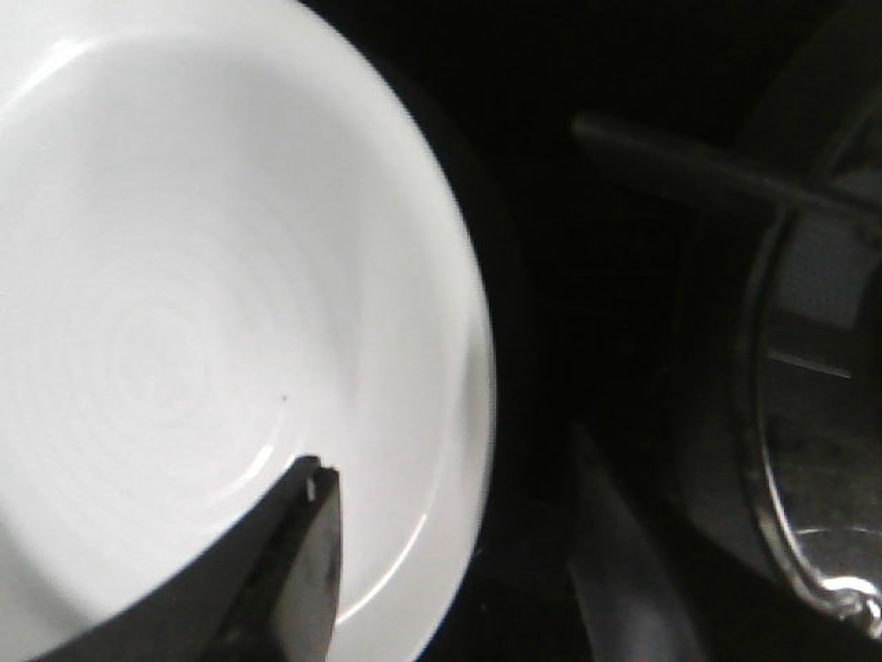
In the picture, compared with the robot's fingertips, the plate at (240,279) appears higher.
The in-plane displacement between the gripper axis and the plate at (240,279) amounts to 0.051 m to the left and 0.021 m up.
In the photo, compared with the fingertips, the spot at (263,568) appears lower.
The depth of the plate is 0.165 m.
